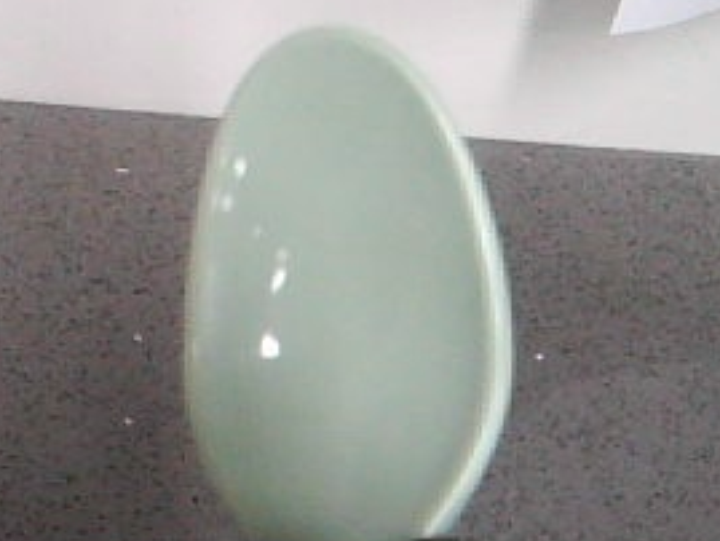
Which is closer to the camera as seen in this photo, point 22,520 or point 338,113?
point 338,113

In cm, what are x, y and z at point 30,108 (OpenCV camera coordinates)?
(-13.1, -6.4, 52.8)

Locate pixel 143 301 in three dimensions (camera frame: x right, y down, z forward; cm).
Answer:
(-7.8, 1.1, 47.6)

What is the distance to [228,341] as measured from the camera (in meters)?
0.130

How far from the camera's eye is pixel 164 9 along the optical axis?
505mm

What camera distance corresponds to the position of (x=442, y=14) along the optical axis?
20.46 inches

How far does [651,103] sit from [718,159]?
47 mm

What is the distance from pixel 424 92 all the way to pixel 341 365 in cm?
2.8

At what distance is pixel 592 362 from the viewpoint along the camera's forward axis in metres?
0.499

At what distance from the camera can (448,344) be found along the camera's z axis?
12.5cm

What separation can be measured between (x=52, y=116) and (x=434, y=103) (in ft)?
1.379

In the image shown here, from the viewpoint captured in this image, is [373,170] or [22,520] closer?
[373,170]

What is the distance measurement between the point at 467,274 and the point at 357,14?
15.90 inches

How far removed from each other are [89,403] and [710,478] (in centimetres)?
22.0

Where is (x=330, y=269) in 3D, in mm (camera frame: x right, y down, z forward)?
(-3, 0, 130)

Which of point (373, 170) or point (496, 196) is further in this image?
point (496, 196)

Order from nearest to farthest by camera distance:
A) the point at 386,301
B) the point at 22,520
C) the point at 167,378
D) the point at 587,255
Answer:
the point at 386,301
the point at 22,520
the point at 167,378
the point at 587,255

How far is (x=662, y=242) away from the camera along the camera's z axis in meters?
0.548

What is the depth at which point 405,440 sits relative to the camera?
0.123m

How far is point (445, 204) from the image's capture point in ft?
0.421

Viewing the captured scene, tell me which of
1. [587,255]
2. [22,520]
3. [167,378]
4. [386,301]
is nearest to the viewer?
[386,301]

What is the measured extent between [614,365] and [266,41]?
184mm

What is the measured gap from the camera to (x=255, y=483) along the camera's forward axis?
124mm
